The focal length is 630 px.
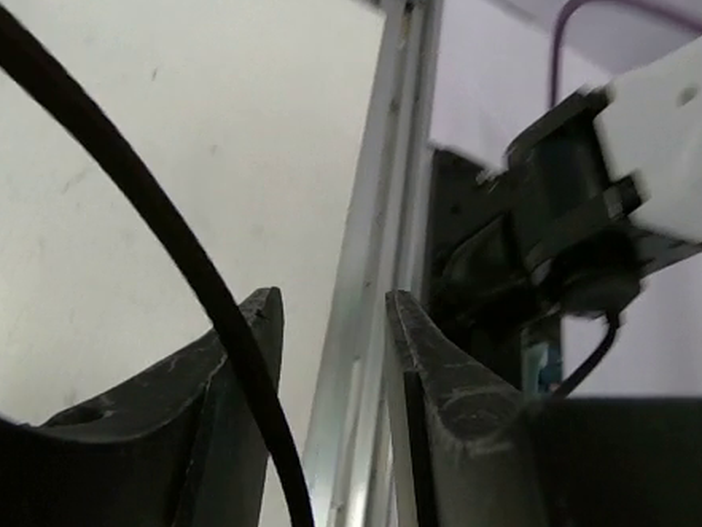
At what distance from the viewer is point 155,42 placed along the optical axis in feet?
1.156

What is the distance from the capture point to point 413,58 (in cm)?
47.8

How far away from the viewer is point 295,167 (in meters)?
0.363

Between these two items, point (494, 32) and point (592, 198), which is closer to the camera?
point (592, 198)

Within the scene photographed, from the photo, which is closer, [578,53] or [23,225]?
[23,225]

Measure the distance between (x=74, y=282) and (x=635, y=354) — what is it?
372mm

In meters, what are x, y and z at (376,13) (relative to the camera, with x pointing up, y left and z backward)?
(0.188, -0.019, -0.460)

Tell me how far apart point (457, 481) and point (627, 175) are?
0.229 meters

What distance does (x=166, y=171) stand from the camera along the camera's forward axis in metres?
0.323

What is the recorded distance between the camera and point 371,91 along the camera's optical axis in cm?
43.0

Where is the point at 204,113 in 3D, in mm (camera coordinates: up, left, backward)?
(84, 82, -348)

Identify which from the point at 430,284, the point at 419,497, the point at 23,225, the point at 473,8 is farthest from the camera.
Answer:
the point at 473,8

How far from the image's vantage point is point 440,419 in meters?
0.070

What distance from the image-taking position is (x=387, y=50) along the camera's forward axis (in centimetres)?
46.2

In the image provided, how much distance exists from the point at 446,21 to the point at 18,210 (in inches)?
14.02

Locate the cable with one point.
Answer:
[94,132]

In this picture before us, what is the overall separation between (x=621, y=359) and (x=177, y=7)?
0.375 metres

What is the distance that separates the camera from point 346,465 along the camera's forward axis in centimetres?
31.1
